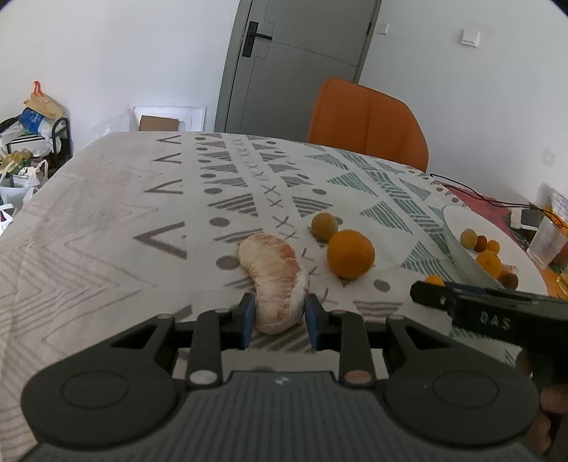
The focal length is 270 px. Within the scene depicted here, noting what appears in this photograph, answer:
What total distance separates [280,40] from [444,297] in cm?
166.2

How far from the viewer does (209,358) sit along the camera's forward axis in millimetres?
68

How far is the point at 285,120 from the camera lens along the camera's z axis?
5.332 ft

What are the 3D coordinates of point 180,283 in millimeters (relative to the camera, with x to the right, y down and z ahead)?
(-71, 32, 172)

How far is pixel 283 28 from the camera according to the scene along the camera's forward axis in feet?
4.02

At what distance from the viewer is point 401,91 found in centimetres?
120.3

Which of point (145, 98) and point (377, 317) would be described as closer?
point (377, 317)

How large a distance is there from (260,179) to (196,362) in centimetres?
27.0

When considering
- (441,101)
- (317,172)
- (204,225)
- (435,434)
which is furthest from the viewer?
(441,101)

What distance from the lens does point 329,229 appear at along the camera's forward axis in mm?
247

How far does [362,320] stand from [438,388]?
0.149 feet

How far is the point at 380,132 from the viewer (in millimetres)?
803

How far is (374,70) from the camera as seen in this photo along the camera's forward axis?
4.526 ft

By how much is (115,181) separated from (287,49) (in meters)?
1.54

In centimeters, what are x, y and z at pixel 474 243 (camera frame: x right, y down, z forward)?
(27.3, 0.9, 30.4)

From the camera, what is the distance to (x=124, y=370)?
0.06m

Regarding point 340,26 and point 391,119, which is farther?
point 340,26

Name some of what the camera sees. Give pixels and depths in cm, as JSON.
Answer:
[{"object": "peeled pomelo segment", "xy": [275, 277], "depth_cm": 15.5}, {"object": "bench", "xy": [107, 231], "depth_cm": 18.9}, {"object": "orange", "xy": [350, 254], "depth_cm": 20.1}]
